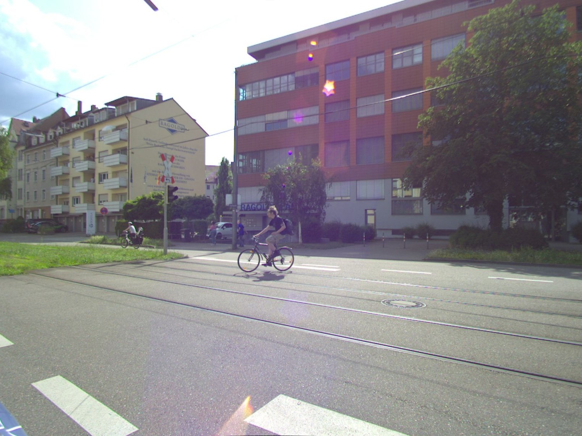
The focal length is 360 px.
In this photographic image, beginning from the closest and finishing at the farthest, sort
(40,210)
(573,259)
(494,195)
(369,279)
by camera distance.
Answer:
(369,279)
(573,259)
(494,195)
(40,210)

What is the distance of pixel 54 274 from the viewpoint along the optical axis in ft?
33.1

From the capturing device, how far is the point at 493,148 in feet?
63.2

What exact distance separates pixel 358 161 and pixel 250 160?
13.7 m

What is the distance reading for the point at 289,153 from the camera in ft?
138

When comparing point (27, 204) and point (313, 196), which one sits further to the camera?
point (27, 204)

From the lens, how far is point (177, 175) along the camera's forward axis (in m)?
49.4

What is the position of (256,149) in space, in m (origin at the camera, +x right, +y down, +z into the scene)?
(-4.15, -8.15, 43.90)

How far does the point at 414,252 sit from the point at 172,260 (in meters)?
13.0

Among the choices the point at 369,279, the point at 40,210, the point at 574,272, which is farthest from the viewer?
the point at 40,210

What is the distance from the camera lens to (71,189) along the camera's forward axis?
5225cm

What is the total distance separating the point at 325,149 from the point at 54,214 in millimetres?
42079

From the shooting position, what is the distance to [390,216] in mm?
36600

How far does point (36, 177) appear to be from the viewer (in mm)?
59940

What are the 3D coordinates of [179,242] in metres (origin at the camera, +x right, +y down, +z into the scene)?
(-8.97, 1.92, 28.87)

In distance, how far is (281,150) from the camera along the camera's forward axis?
42.5m

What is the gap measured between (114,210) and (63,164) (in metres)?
19.6

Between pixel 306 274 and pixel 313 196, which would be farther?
pixel 313 196

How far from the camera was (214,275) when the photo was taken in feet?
33.3

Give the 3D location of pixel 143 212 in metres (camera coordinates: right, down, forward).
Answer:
(-12.79, -0.50, 30.77)

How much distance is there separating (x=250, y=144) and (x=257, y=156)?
1765mm

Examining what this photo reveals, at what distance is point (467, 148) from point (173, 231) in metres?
22.1

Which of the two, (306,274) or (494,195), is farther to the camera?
(494,195)
